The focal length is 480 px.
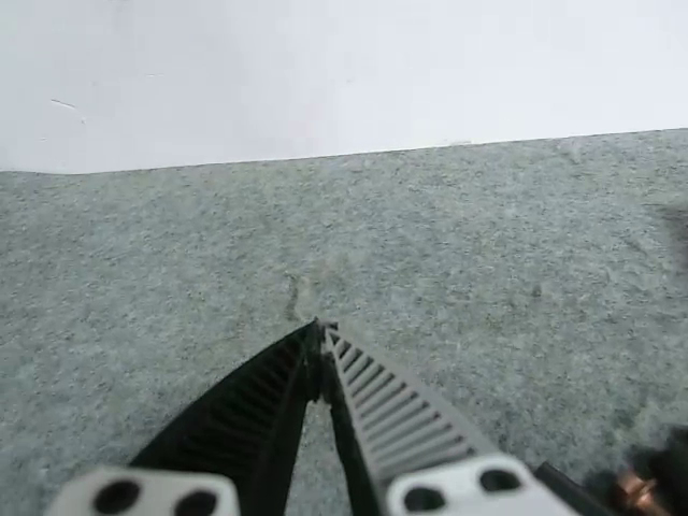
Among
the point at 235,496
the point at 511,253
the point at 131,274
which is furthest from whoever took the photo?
the point at 131,274

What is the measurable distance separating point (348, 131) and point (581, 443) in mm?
323

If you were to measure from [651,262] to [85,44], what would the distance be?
0.468m

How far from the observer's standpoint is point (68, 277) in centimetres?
35.3

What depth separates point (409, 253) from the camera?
12.87 inches

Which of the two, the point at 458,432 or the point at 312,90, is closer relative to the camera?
the point at 458,432

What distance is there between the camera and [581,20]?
1.228 ft

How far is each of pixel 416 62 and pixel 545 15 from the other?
0.102 m

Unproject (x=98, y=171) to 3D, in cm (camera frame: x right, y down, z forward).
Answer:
(-25.1, -9.0, 49.7)

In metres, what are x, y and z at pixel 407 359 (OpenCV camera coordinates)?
(0.033, 0.053, 0.256)

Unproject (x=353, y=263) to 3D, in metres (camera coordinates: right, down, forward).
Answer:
(0.006, 0.003, 0.325)

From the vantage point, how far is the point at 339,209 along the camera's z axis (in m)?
0.381

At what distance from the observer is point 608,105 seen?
41.1 centimetres

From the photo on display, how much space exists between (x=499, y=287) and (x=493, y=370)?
6.3 cm

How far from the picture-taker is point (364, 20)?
38.9cm

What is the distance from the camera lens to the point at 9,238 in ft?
1.343

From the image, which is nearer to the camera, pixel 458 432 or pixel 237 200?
pixel 458 432

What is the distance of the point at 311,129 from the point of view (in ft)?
1.474

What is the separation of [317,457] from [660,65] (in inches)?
15.69

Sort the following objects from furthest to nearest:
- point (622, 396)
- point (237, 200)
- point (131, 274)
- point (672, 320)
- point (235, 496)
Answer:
1. point (237, 200)
2. point (131, 274)
3. point (672, 320)
4. point (622, 396)
5. point (235, 496)

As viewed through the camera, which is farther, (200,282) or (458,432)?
(200,282)

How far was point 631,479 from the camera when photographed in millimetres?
183

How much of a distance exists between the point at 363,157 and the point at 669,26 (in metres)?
0.258
